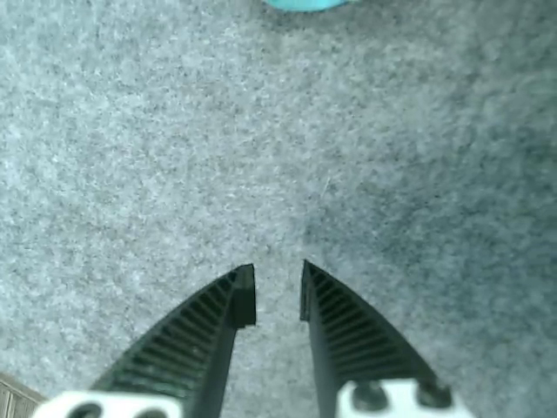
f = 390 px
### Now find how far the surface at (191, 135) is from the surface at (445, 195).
3.7 in.

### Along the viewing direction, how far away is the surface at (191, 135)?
6.0 in.

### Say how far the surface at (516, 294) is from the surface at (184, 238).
4.8 in.

